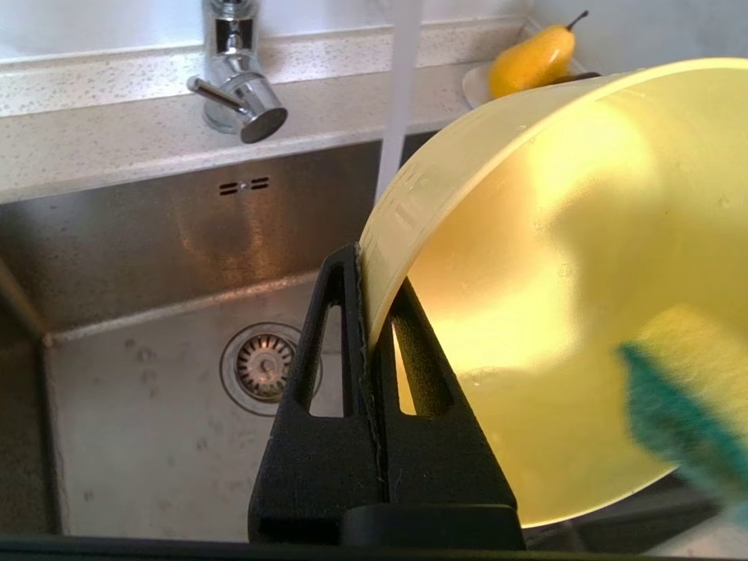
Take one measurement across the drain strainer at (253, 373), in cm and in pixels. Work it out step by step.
True size ≈ 10.0 cm
Opposite edges: (244, 407), (267, 323)
Size in pixels = sqrt((267 - 244)^2 + (407 - 323)^2) = 87 px
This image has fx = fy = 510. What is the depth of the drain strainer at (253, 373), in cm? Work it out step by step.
Depth = focal length * true size / size in pixels = 510 * 10.0 / 87 = 58.6 cm
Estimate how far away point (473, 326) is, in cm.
18.8
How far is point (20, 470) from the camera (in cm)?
40.4
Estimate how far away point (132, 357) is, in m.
0.544
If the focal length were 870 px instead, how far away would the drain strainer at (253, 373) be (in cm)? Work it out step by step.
Depth = focal length * true size / size in pixels = 870 * 10.0 / 87 = 100.0 cm
